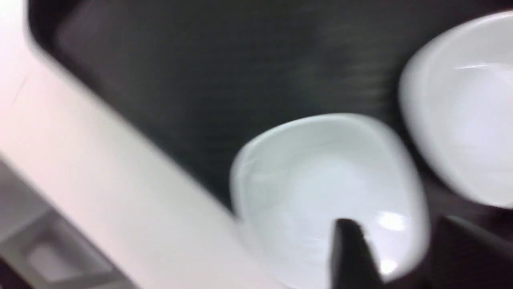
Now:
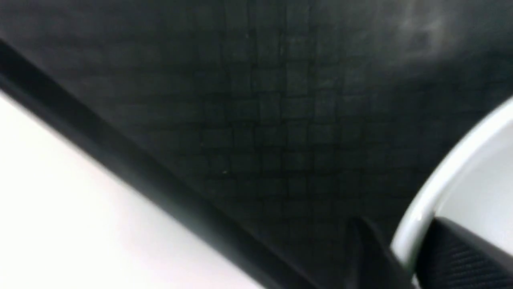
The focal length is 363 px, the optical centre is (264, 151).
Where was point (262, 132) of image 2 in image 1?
[209, 118]
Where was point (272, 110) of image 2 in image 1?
[214, 107]
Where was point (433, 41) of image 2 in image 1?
[285, 74]
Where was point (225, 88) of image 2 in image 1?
[191, 96]
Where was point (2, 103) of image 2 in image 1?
[83, 104]
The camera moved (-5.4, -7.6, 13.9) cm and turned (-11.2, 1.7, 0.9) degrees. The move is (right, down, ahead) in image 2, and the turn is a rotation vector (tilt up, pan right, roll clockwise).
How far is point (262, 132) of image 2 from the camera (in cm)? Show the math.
Same point in image 1: (209, 118)
Lens distortion: small
With the camera's turn undone = (209, 118) rotated by (11.2, -1.7, -0.9) degrees = (194, 45)
Parallax in y = 45 - 132 = -87 px
Pixels from centre = 45 - 151 = -106 px
Depth = (focal length × move down - pixels from centre × move ahead) / parallax = (363 × (-7.6) - (-106) × 13.9) / (-87) = (-2758.8 - (-1473.4)) / (-87) = -1285.4 / (-87) = 14.8 cm
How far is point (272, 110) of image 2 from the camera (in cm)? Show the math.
Same point in image 1: (214, 107)
Lens distortion: small
With the camera's turn undone = (214, 107) rotated by (11.2, -1.7, -0.9) degrees = (199, 33)
Parallax in y = 33 - 110 = -77 px
Pixels from centre = 33 - 151 = -118 px
Depth = (focal length × move down - pixels from centre × move ahead) / parallax = (363 × (-7.6) - (-118) × 13.9) / (-77) = (-2758.8 - (-1640.2)) / (-77) = -1118.6 / (-77) = 14.5 cm
